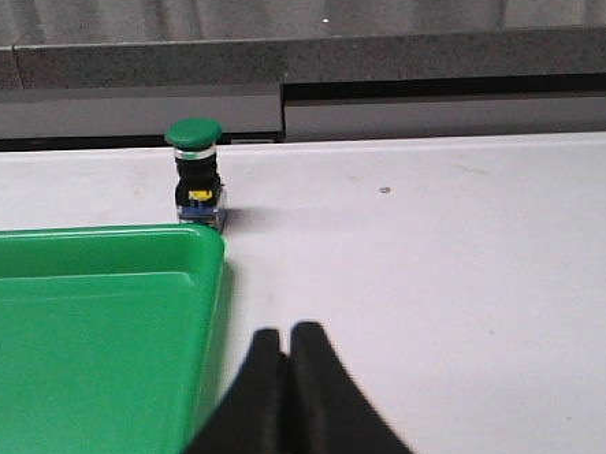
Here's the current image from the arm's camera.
Scanning sideways across the image, starting from which edge, left or right, would the green tray at [28, 365] turn up later?
Options: right | left
right
Which way should the camera turn, right or left, for the green button at [194, 133] to leave the frame before whatever is at the centre of the current view does?
Options: right | left
right
